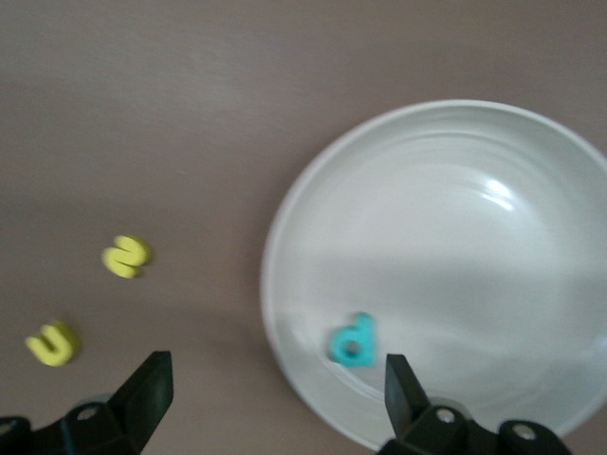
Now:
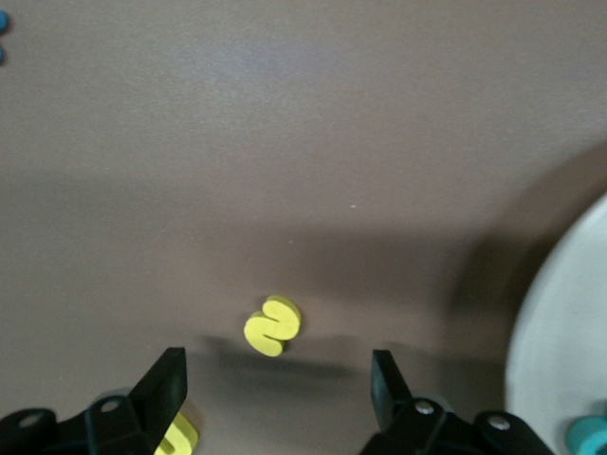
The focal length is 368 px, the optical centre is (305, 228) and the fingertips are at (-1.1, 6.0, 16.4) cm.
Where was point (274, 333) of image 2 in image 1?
[125, 260]
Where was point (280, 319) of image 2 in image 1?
[130, 250]
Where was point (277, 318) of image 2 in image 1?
[128, 249]
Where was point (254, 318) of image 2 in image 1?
[109, 248]
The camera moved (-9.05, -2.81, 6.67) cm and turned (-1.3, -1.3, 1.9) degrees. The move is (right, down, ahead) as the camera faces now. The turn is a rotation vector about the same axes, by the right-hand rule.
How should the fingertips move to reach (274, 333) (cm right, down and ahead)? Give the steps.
Match in image 1: (125, 260)
Lens distortion: small
With the camera's turn undone = (125, 260) rotated by (1.3, 1.3, -1.9) degrees = (137, 257)
Disparity in x = 137 − 274 = -137 px
Pixels from centre = 137 − 305 = -168 px
Depth = (focal length × move right − pixels from centre × move ahead) / disparity = (368 × (-9.05) − (-168) × 6.67) / (-137) = (-3330.4 − (-1120.56)) / (-137) = -2209.84 / (-137) = 16.1 cm
Right of the camera = (x − centre x) × depth / focal length = (274 − 305) × 16.1 / 368 = -1.4 cm
Down from the camera = (y − centre y) × depth / focal length = (333 − 228) × 16.1 / 368 = 4.6 cm
Offset = (right, down, depth) − fingertips = (-1.4, 4.6, 16.1) − (-1.1, 6.0, 16.4) = (-0.3, -1.4, -0.3) cm
Between the fingers? maybe
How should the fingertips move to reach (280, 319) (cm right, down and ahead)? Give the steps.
Match in image 1: (130, 250)
Lens distortion: small
With the camera's turn undone = (130, 250) rotated by (1.3, 1.3, -1.9) degrees = (141, 247)
Disparity in x = 141 − 280 = -139 px
Pixels from centre = 141 − 305 = -164 px
Depth = (focal length × move right − pixels from centre × move ahead) / disparity = (368 × (-9.05) − (-164) × 6.67) / (-139) = (-3330.4 − (-1093.88)) / (-139) = -2236.52 / (-139) = 16.1 cm
Right of the camera = (x − centre x) × depth / focal length = (280 − 305) × 16.1 / 368 = -1.1 cm
Down from the camera = (y − centre y) × depth / focal length = (319 − 228) × 16.1 / 368 = 4.0 cm
Offset = (right, down, depth) − fingertips = (-1.1, 4.0, 16.1) − (-1.1, 6.0, 16.4) = (0.0, -2.0, -0.3) cm
Between the fingers? no
